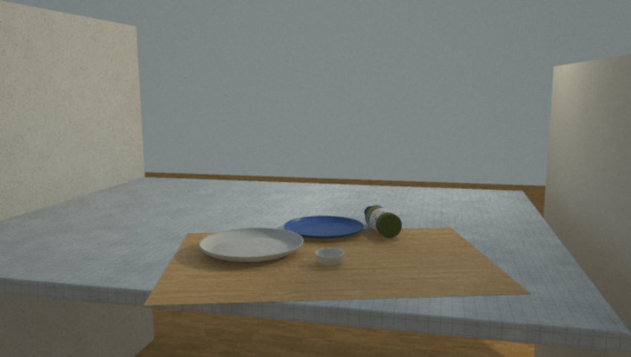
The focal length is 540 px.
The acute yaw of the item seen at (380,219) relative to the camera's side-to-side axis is 77 deg.
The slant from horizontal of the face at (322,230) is 0 deg.
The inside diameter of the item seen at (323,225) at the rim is 17cm.
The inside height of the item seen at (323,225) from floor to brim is 1cm.
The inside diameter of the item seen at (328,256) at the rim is 5cm.
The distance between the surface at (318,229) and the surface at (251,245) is 18cm.
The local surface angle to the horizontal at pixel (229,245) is 0 deg.
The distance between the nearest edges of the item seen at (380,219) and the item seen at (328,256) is 16cm.
